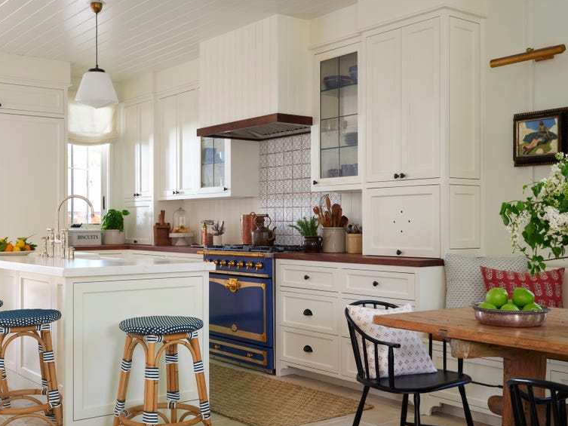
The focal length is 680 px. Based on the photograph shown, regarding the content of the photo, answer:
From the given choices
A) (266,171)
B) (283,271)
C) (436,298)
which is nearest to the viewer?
(436,298)

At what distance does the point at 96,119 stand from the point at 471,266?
15.6 ft

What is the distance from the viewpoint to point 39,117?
6.41 metres

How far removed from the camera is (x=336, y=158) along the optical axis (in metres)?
4.94

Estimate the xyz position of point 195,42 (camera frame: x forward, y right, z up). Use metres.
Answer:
(5.84, -0.76, 1.47)

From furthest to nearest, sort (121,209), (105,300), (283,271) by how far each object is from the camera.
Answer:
1. (121,209)
2. (283,271)
3. (105,300)

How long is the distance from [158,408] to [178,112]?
3.78 m

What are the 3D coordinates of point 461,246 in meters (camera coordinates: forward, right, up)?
(4.26, 1.10, -0.21)

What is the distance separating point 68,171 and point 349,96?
3351 mm

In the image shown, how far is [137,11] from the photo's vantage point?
195 inches

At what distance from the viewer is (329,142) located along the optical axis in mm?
5014

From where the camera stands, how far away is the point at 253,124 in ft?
17.1

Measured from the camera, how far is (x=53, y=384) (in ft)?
11.1

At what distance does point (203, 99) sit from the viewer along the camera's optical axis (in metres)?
5.79

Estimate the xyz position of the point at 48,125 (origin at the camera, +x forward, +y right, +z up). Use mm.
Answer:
(6466, -2279, 848)

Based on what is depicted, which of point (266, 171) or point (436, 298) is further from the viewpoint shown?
point (266, 171)

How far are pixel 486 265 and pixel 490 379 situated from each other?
2.15ft

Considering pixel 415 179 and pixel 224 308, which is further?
pixel 224 308

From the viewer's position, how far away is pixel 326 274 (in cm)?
463

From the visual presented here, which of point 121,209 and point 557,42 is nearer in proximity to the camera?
point 557,42

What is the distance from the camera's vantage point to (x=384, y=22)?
4521 mm

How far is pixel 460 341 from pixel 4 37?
482 centimetres

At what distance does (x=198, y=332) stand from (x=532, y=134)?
7.55 ft
